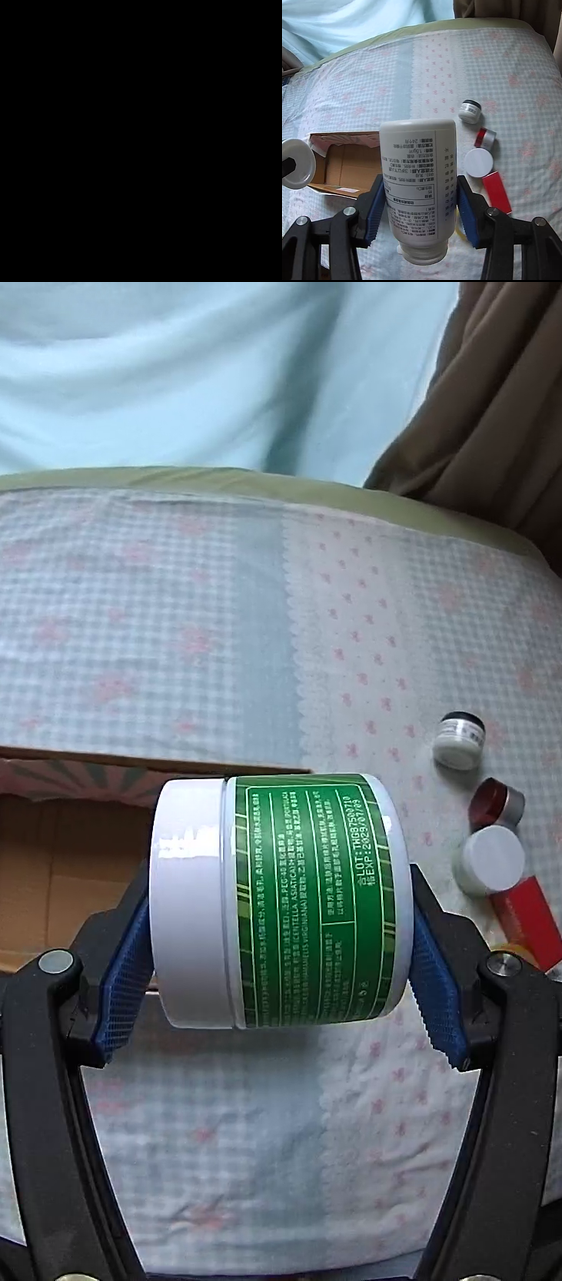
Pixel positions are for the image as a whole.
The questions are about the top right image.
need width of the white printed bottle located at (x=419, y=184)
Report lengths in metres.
0.043
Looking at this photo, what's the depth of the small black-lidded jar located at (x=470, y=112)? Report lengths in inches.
15.6
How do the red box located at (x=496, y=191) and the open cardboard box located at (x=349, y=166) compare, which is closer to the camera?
red box
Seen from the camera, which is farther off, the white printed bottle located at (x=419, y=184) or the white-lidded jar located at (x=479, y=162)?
white-lidded jar
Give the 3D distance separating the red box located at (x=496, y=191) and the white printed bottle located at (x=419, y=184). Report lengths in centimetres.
31.9
